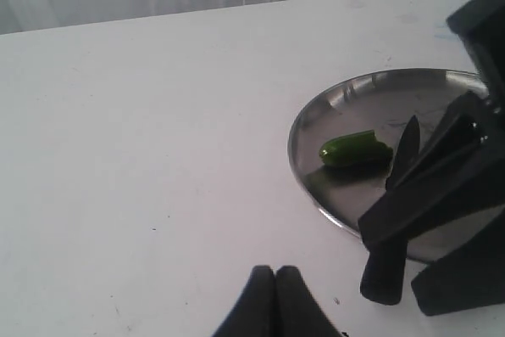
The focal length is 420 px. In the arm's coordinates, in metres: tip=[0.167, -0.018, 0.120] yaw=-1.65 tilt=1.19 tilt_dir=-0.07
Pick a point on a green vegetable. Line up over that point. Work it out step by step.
Green vegetable: pixel (356, 151)
Going straight down, the gripper lands: below the picture
Error right in the picture: about 0.067 m
Error up in the picture: about 0.207 m
Picture right, in the arm's axes = (cos(yaw), sin(yaw)) = (cos(-1.65), sin(-1.65)) = (-0.079, -0.997)
Picture up, in the arm's axes = (-sin(yaw), cos(yaw)) = (0.997, -0.079)
Move = error right * picture right + error up * picture up = 0.067 * (-0.079, -0.997) + 0.207 * (0.997, -0.079) = (0.201, -0.083) m
New position = tip + move = (0.167, -0.018) + (0.201, -0.083) = (0.368, -0.101) m
Distance to move = sqrt(0.201^2 + (-0.083)^2) = 0.217 m
Lined up already (within 0.02 m)? 0.217 >= 0.02, so no
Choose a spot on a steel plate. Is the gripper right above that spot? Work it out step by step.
Steel plate: pixel (364, 98)
Going straight down, the gripper lands: below the picture
Error right in the picture: about 0.093 m
Error up in the picture: about 0.313 m
Picture right, in the arm's axes = (cos(yaw), sin(yaw)) = (cos(-1.65), sin(-1.65)) = (-0.079, -0.997)
Picture up, in the arm's axes = (-sin(yaw), cos(yaw)) = (0.997, -0.079)
Move = error right * picture right + error up * picture up = 0.093 * (-0.079, -0.997) + 0.313 * (0.997, -0.079) = (0.305, -0.117) m
New position = tip + move = (0.167, -0.018) + (0.305, -0.117) = (0.472, -0.135) m
Distance to move = sqrt(0.305^2 + (-0.117)^2) = 0.327 m
Lined up (within 0.02 m)? 0.327 >= 0.02, so no
